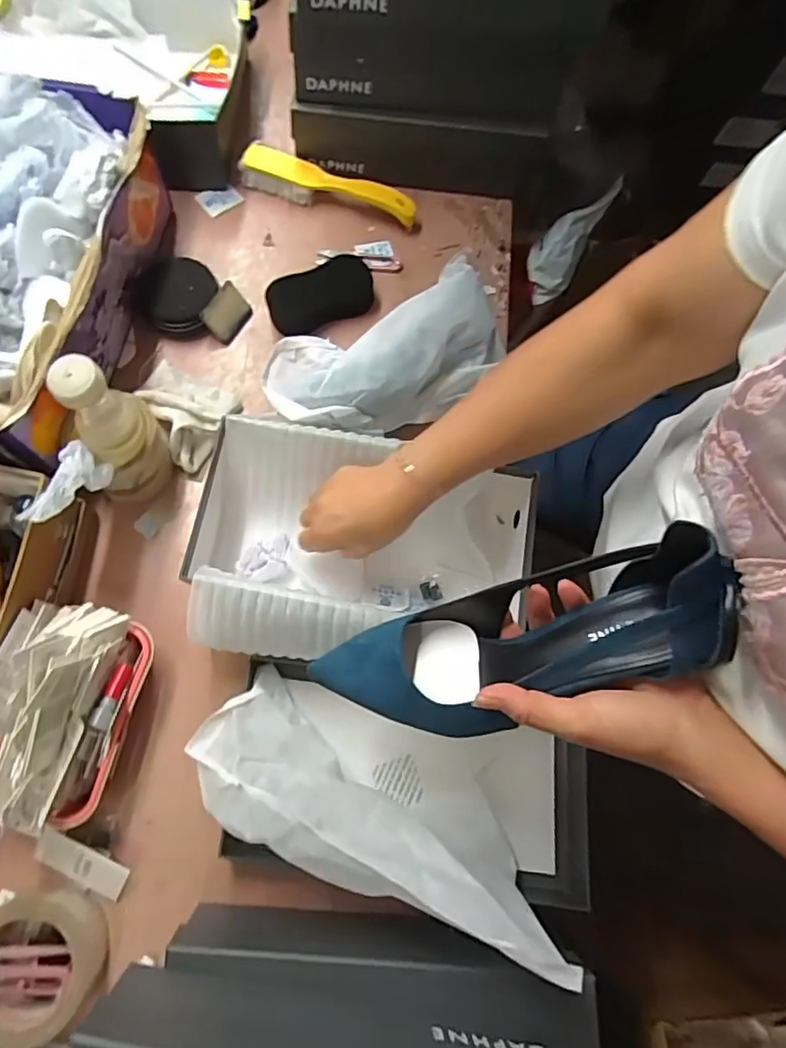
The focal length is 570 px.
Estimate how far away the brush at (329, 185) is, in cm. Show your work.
Edge pixels: (240, 159), (418, 219)
True span across the line of sight ≈ 23.4 cm
Apparent span = sqrt((418 - 240)^2 + (219 - 159)^2) = 188 px
Depth = focal length * true span / apparent span = 570 * 23.4 / 188 = 70.9 cm
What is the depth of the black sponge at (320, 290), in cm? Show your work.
Edge pixels: (269, 317), (372, 276)
True span across the line of sight ≈ 13.0 cm
Apparent span = sqrt((372 - 269)^2 + (317 - 276)^2) = 111 px
Depth = focal length * true span / apparent span = 570 * 13.0 / 111 = 66.8 cm
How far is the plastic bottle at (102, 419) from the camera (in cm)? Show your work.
Edge pixels: (73, 354), (155, 497)
True span across the line of sight ≈ 15.3 cm
Apparent span = sqrt((155 - 73)^2 + (497 - 354)^2) = 165 px
Depth = focal length * true span / apparent span = 570 * 15.3 / 165 = 52.9 cm
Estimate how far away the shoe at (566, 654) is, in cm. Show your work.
Edge pixels: (333, 693), (730, 559)
True span across the line of sight ≈ 26.5 cm
Apparent span = sqrt((730 - 333)^2 + (693 - 559)^2) = 419 px
Depth = focal length * true span / apparent span = 570 * 26.5 / 419 = 36.1 cm
